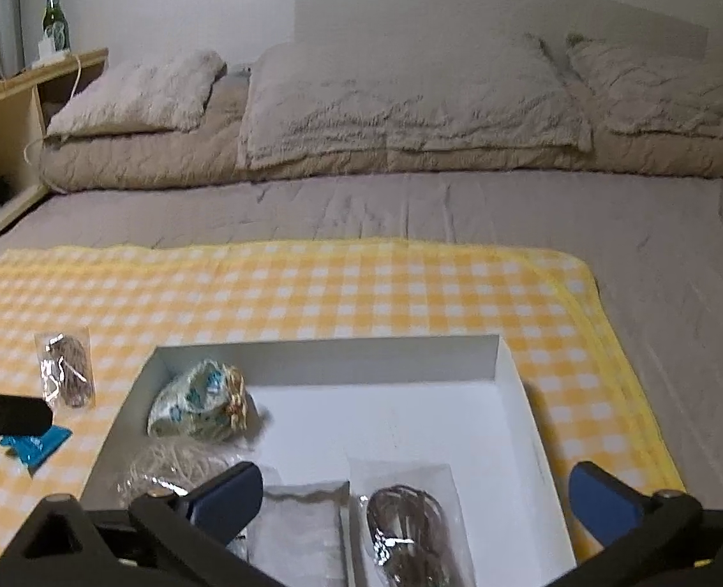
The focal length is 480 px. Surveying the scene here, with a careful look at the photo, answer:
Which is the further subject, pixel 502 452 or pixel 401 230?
pixel 401 230

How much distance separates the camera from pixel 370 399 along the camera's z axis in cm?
39.9

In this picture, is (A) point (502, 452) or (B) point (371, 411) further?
(B) point (371, 411)

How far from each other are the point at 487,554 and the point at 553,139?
31.67 inches

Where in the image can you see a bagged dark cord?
(413,534)

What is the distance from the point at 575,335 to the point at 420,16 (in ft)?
3.218

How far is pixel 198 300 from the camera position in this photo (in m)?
0.566

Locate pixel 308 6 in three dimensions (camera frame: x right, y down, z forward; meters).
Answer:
(-0.156, -0.745, 1.067)

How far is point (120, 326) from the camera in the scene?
534 mm

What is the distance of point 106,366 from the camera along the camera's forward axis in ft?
1.555

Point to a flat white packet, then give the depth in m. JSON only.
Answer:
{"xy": [298, 527], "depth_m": 0.277}

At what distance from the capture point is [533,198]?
0.758m

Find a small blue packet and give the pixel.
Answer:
(36, 445)

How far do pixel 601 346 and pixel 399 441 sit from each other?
239 millimetres

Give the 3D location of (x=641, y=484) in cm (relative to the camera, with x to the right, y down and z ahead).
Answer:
(21.2, 14.3, 29.4)

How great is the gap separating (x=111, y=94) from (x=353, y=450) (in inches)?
38.07

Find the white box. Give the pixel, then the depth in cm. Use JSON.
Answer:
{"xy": [515, 381], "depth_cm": 34.8}

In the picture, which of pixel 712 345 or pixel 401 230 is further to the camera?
pixel 401 230

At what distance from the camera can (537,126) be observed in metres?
0.851

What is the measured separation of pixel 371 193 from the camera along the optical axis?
0.805 meters

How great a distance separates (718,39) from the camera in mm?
973
